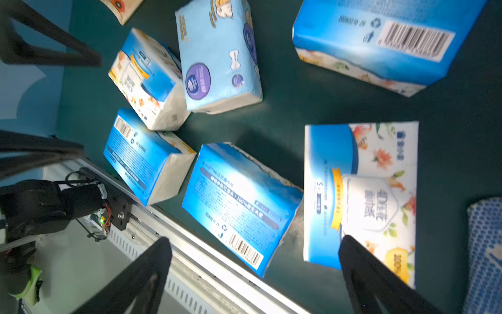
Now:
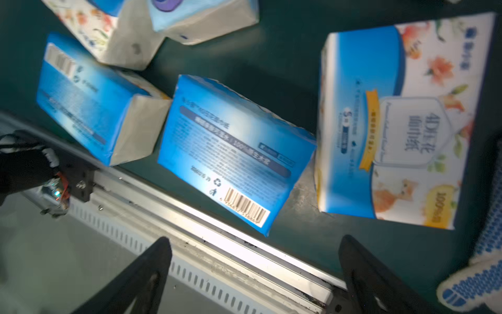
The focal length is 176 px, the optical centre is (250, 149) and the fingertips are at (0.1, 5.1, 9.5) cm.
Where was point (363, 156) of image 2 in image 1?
[333, 218]
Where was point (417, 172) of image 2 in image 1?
[376, 235]
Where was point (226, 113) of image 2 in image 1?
[232, 176]
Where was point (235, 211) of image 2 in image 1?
[237, 252]
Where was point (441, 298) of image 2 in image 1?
out of view
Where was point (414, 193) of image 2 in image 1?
[375, 253]
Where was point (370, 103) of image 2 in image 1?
[335, 177]
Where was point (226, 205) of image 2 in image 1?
[230, 247]
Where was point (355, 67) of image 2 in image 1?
[323, 151]
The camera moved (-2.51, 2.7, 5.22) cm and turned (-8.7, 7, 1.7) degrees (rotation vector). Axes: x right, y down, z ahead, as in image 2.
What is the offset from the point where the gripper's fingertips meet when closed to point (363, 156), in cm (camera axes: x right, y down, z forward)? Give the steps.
Match in image 1: (333, 218)
Lens distortion: small
Corrected for the turn = (333, 218) rotated by (8.7, -7, -1.7) degrees = (306, 184)
Parallax in x = 306 - 363 = -57 px
Pixels from centre = 306 - 250 = 56 px
Depth = (focal length * move right - pixels from centre * move ahead) / parallax = (176 * (-2.51) - 56 * 5.22) / (-57) = (-441.76 - 292.32) / (-57) = -734.08 / (-57) = 12.9 cm
Right of the camera = (x - centre x) * depth / focal length = (363 - 250) * 12.9 / 176 = 8.3 cm
Down from the camera = (y - centre y) * depth / focal length = (156 - 149) * 12.9 / 176 = 0.5 cm
From the fingertips = (right, down, depth) - fingertips = (8.3, 0.5, 12.9) - (0.1, 5.1, 9.5) = (8.2, -4.6, 3.4) cm
Would the fingertips close on that exact spot? no
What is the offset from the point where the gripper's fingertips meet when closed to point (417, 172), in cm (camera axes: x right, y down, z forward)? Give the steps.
Match in image 1: (376, 235)
Lens distortion: small
Corrected for the turn = (376, 235) rotated by (8.7, -7, -1.7) degrees = (342, 196)
Parallax in x = 342 - 417 = -75 px
Pixels from centre = 342 - 250 = 92 px
Depth = (focal length * move right - pixels from centre * move ahead) / parallax = (176 * (-2.51) - 92 * 5.22) / (-75) = (-441.76 - 480.24) / (-75) = -922 / (-75) = 12.3 cm
Right of the camera = (x - centre x) * depth / focal length = (417 - 250) * 12.3 / 176 = 11.7 cm
Down from the camera = (y - centre y) * depth / focal length = (172 - 149) * 12.3 / 176 = 1.6 cm
From the fingertips = (right, down, depth) - fingertips = (11.7, 1.6, 12.3) - (0.1, 5.1, 9.5) = (11.6, -3.5, 2.8) cm
Would the fingertips close on that exact spot? no
